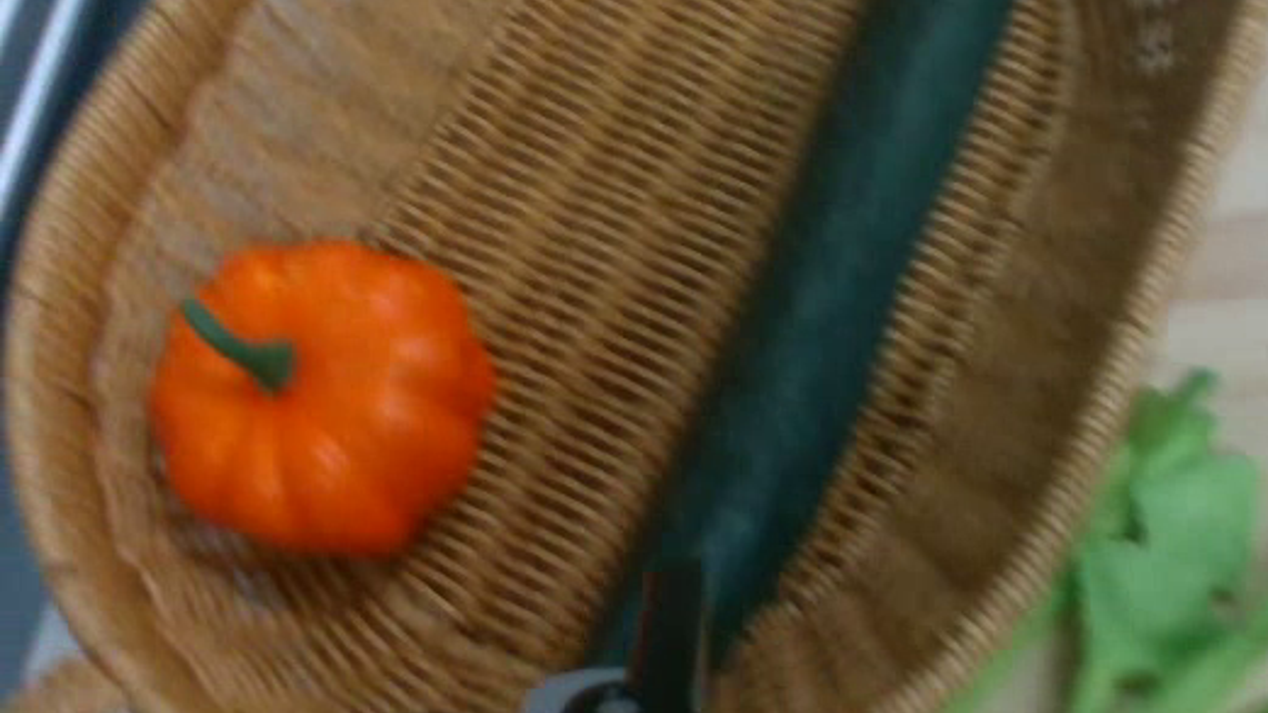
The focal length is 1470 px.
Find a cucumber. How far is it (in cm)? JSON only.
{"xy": [738, 502], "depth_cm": 34.4}
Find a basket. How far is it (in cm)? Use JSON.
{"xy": [505, 15], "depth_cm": 44.0}
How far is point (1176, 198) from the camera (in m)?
0.314
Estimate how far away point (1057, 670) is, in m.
0.355
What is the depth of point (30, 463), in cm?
33.7
